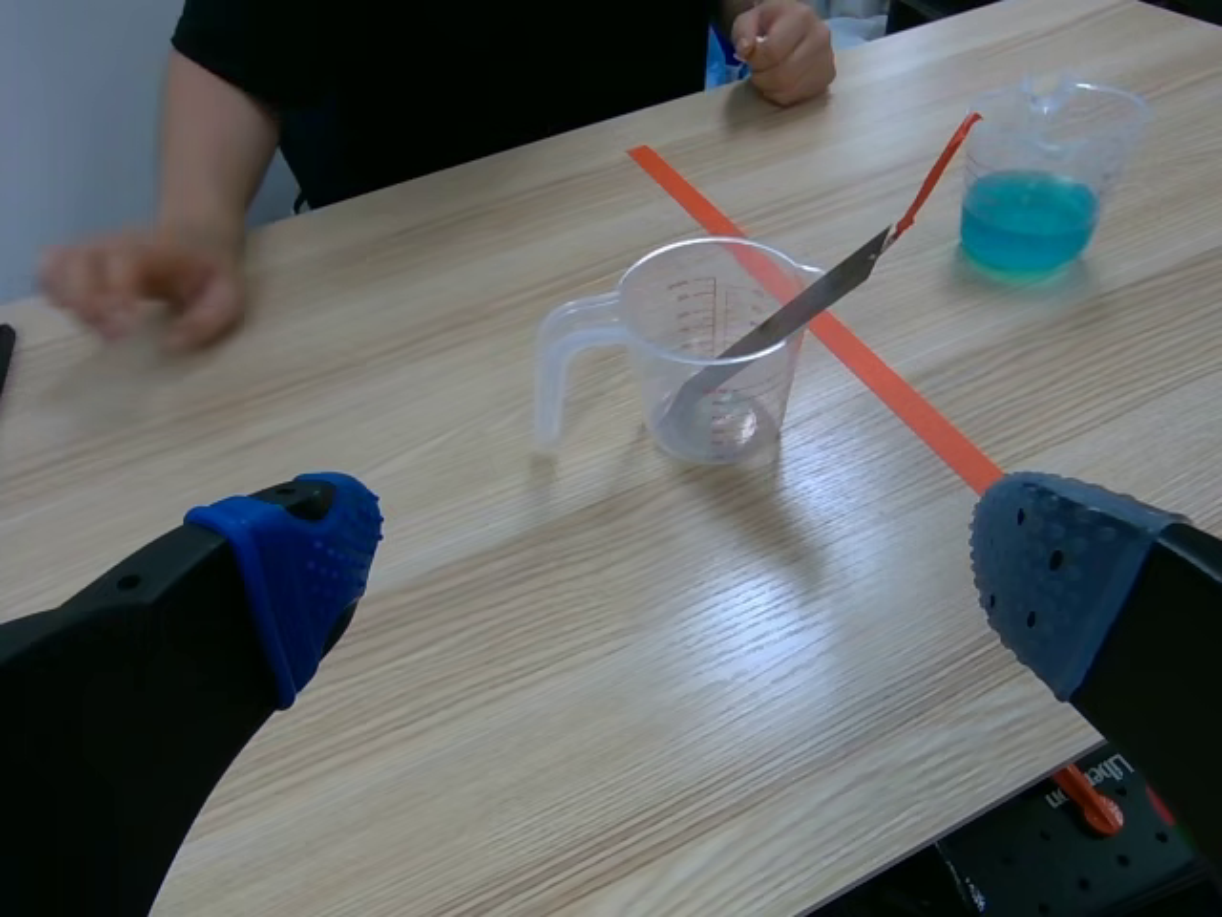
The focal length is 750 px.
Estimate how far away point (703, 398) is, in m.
0.347
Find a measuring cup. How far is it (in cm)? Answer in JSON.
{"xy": [694, 295], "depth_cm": 39.0}
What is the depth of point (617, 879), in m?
0.275
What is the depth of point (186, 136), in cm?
54.3
